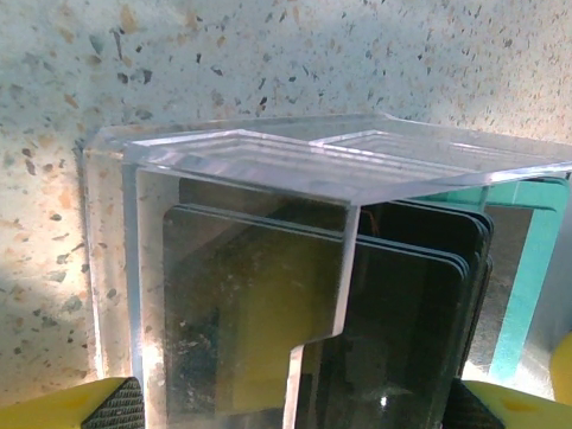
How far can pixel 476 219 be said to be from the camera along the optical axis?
75 millimetres

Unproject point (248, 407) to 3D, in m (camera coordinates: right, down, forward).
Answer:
(-0.007, 0.035, 0.083)

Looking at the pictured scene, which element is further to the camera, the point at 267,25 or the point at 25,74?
the point at 267,25

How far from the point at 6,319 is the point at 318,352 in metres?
0.06

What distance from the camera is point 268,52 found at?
0.11m

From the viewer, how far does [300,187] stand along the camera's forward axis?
6.9 cm

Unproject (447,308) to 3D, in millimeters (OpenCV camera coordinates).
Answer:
(25, 15, 71)

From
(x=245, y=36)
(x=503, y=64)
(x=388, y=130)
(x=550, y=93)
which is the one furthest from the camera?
(x=550, y=93)

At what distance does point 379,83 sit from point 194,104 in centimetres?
6.8

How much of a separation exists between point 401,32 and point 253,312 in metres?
0.10

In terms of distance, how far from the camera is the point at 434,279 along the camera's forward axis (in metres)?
0.07

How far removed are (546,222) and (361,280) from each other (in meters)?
0.05

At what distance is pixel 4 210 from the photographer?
0.244 feet

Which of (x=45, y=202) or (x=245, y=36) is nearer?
(x=45, y=202)

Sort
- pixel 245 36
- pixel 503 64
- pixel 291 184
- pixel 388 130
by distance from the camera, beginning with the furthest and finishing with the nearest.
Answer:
pixel 503 64
pixel 388 130
pixel 245 36
pixel 291 184

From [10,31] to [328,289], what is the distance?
2.41 inches

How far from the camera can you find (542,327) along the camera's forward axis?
12.3 cm

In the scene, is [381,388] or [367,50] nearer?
[381,388]

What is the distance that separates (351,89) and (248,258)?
0.250 ft

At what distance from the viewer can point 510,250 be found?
101 mm

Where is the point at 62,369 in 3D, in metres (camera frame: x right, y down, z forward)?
(-0.044, 0.031, 0.089)

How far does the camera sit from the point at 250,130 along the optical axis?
0.10m

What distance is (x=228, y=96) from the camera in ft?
0.33
